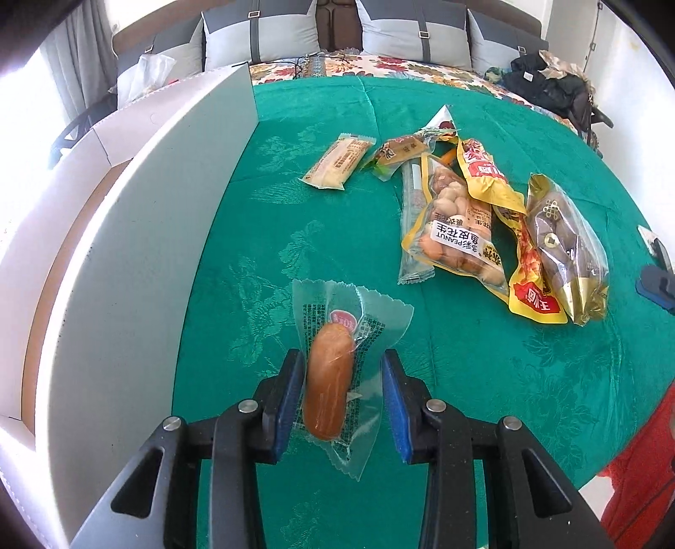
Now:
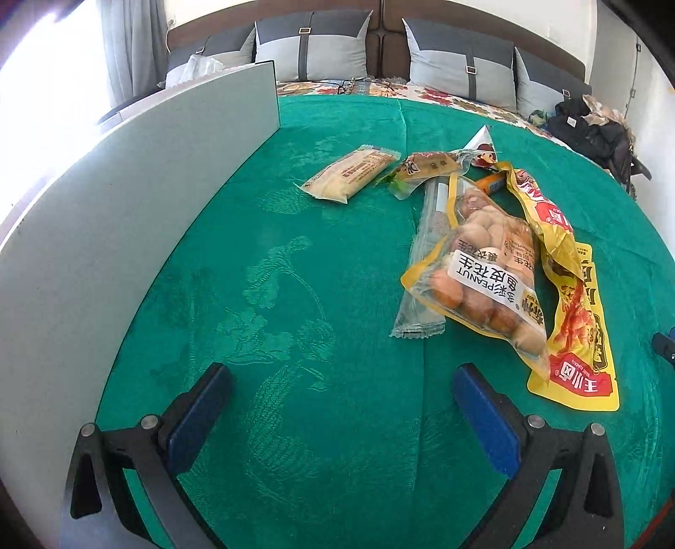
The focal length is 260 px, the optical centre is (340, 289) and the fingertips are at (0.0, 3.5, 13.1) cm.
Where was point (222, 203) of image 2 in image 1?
[234, 201]
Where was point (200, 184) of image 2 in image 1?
[212, 187]
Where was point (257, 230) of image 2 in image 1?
[275, 220]
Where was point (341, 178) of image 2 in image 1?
[335, 169]
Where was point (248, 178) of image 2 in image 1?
[249, 175]
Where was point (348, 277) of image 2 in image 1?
[359, 247]
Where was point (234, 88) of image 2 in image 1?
[224, 98]
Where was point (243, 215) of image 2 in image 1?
[258, 209]
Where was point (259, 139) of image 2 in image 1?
[246, 137]
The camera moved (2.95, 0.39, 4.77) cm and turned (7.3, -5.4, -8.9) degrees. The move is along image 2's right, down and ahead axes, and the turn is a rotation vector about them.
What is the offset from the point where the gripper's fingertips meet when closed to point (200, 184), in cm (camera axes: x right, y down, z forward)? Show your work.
Same point in image 1: (212, 187)
Lens distortion: too large to triangulate
Estimated depth: about 16.9 cm
Right of the camera: about -10.9 cm
Down from the camera: about -8.2 cm
Offset = (right, down, depth) - fingertips = (-10.9, -8.2, 16.9) - (0.0, 3.5, 13.1) = (-10.9, -11.7, 3.8) cm
Would the fingertips close on that exact spot? no
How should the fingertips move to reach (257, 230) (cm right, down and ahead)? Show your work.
Same point in image 1: (275, 220)
Lens distortion: small
With the camera's turn undone = (275, 220) rotated by (-7.3, 5.4, 8.9) degrees = (310, 248)
Parallax in x = 310 - 257 = 53 px
Pixels from centre = 310 - 340 = -30 px
Depth = (focal length * move right - pixels from centre * move ahead) / parallax = (260 * 2.95 - (-30) * 4.77) / 53 = (767 - (-143.1)) / 53 = 910.1 / 53 = 17.2 cm
Right of the camera: about -5.8 cm
Down from the camera: about -4.2 cm
Offset = (right, down, depth) - fingertips = (-5.8, -4.2, 17.2) - (0.0, 3.5, 13.1) = (-5.8, -7.7, 4.1) cm
Would the fingertips close on that exact spot? no
